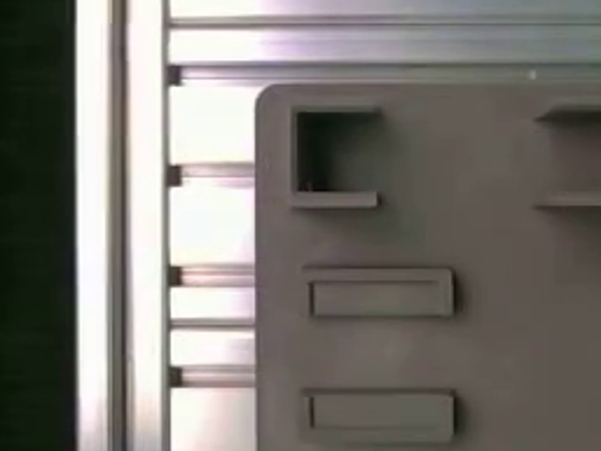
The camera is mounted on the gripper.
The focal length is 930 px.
> Distance of point (263, 258) relative to the grey fixture at (550, 316)?
[A] 114 mm [B] 45 mm [C] 71 mm
A
> depth from camera for the grey fixture at (550, 316)
[A] 354 mm [B] 517 mm
A
> What is the depth value of point (239, 57)?
[A] 820 mm [B] 367 mm [C] 549 mm [D] 246 mm
B
> Say the depth of point (157, 370).
[A] 374 mm [B] 796 mm
A
